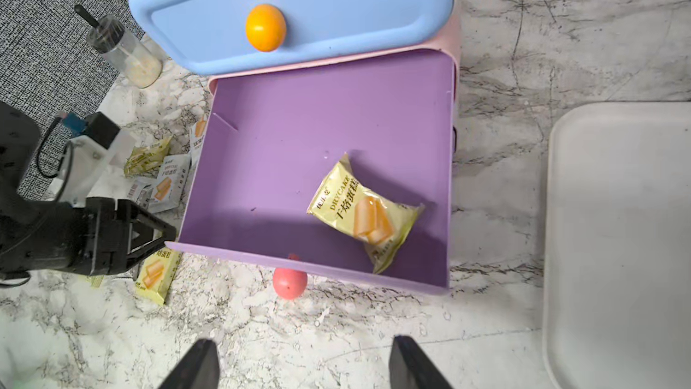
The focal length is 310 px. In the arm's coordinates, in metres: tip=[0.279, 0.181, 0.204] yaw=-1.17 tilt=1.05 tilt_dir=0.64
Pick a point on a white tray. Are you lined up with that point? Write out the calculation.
White tray: at (637, 249)
Going straight down, the gripper lands at: (398, 373)
Offset right in the picture ≈ 0.177 m
Offset up in the picture ≈ 0.068 m
Picture right, in the arm's axes = (cos(yaw), sin(yaw)) = (cos(-1.17), sin(-1.17)) = (0.390, -0.921)
Picture up, in the arm's axes = (-sin(yaw), cos(yaw)) = (0.921, 0.390)
Move = offset right · picture right + offset up · picture up = 0.177 · (0.390, -0.921) + 0.068 · (0.921, 0.390) = (0.132, -0.136) m
Goal = tip + move = (0.279, 0.181) + (0.132, -0.136) = (0.411, 0.045) m
Distance to move = √(0.132² + (-0.136)²) = 0.190 m
Lined up (within 0.02 m)? 0.190 ≥ 0.02, so no
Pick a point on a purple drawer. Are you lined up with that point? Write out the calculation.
Purple drawer: at (302, 138)
Going straight down, the gripper lands at: (398, 373)
Offset right in the picture ≈ -0.042 m
Offset up in the picture ≈ 0.162 m
Picture right, in the arm's axes = (cos(yaw), sin(yaw)) = (cos(-1.17), sin(-1.17)) = (0.390, -0.921)
Picture up, in the arm's axes = (-sin(yaw), cos(yaw)) = (0.921, 0.390)
Move = offset right · picture right + offset up · picture up = -0.042 · (0.390, -0.921) + 0.162 · (0.921, 0.390) = (0.133, 0.102) m
Goal = tip + move = (0.279, 0.181) + (0.133, 0.102) = (0.412, 0.283) m
Distance to move = √(0.133² + 0.102²) = 0.168 m
Lined up (within 0.02 m)? 0.168 ≥ 0.02, so no
